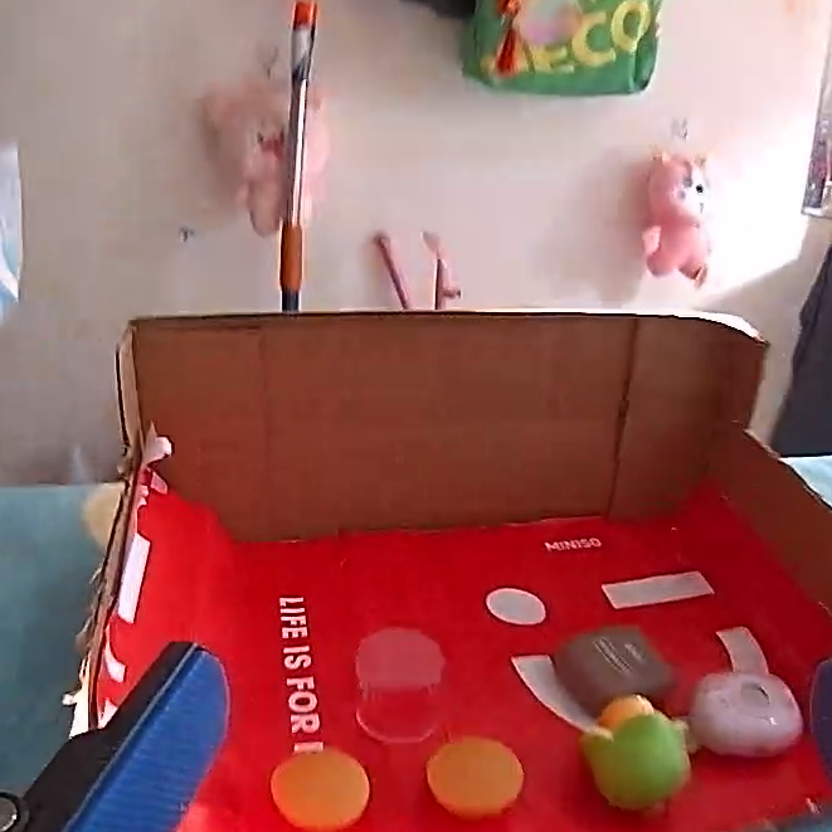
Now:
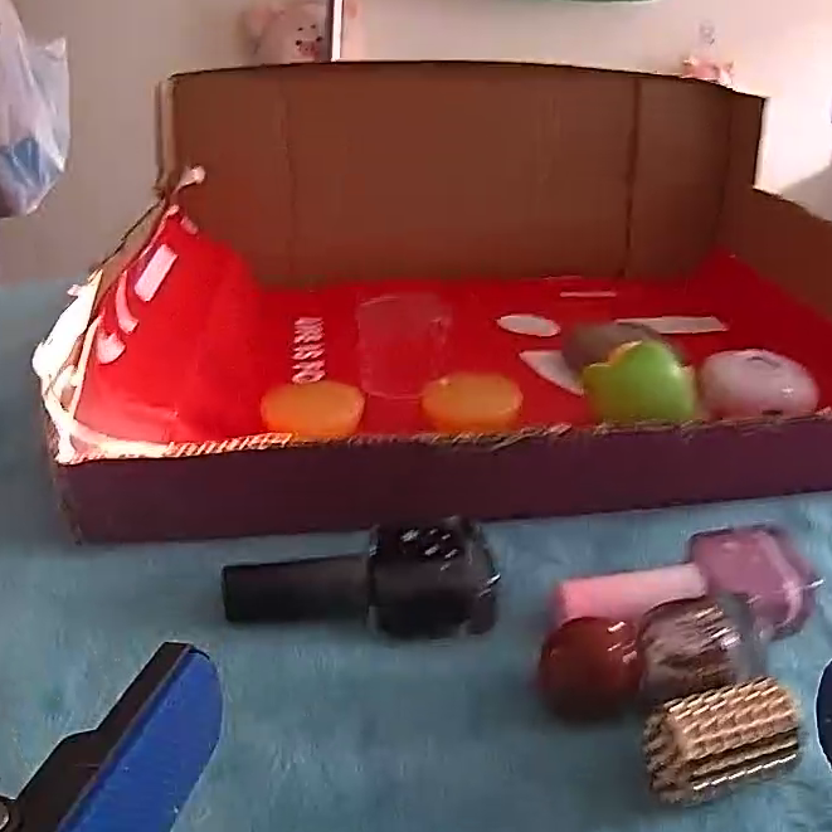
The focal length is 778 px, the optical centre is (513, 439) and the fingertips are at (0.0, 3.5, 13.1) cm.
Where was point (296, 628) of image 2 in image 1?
out of view
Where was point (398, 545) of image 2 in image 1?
out of view
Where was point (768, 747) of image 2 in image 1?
out of view
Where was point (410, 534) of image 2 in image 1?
out of view
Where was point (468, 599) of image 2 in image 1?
out of view
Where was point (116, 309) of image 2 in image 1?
[106, 670]
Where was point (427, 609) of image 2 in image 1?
out of view
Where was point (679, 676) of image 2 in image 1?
out of view
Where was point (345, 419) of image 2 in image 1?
[355, 807]
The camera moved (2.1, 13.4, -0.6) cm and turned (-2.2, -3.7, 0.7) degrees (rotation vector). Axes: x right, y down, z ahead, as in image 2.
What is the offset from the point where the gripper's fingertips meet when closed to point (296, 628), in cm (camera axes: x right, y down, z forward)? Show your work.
Same point in image 1: out of view, so can't triangulate
Estimated depth ≈ 20.4 cm
Right of the camera ≈ -6.0 cm
Down from the camera ≈ 5.2 cm
Offset = (right, down, depth) - fingertips = (-6.0, 5.2, 20.4) - (0.0, 3.5, 13.1) = (-6.0, 1.7, 7.3) cm
Between the fingers? no
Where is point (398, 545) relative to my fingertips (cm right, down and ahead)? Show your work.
Same point in image 1: out of view, so can't triangulate
Estimated depth ≈ 21.4 cm
Right of the camera = (x - centre x) * depth / focal length = (398 - 513) * 21.4 / 778 = -3.2 cm
Down from the camera = (y - centre y) * depth / focal length = (545 - 439) * 21.4 / 778 = 2.9 cm
Offset = (right, down, depth) - fingertips = (-3.2, 2.9, 21.4) - (0.0, 3.5, 13.1) = (-3.2, -0.6, 8.3) cm
Between the fingers? no
